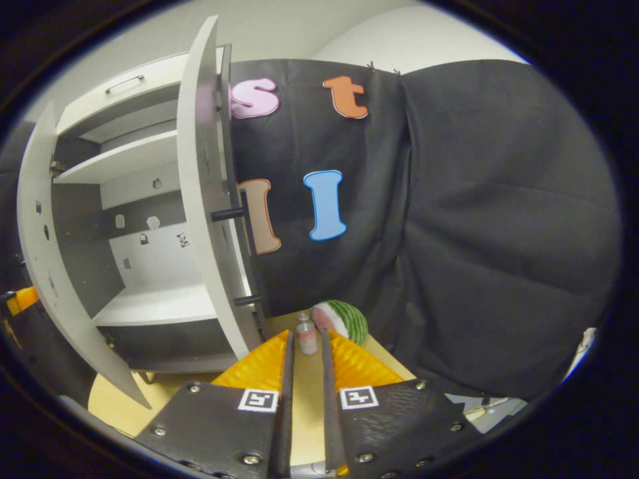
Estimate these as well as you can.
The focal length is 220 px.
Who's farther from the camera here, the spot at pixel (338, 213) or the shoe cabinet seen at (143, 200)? spot at pixel (338, 213)
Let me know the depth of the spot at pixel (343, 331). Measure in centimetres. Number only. 46.5
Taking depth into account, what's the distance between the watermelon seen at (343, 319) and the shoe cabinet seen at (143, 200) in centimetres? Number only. 58.1
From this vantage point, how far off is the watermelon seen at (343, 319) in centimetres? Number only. 49.4
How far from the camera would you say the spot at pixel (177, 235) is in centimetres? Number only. 41.8
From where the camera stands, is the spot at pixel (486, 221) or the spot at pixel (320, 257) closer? spot at pixel (486, 221)
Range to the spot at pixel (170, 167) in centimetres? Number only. 37.6
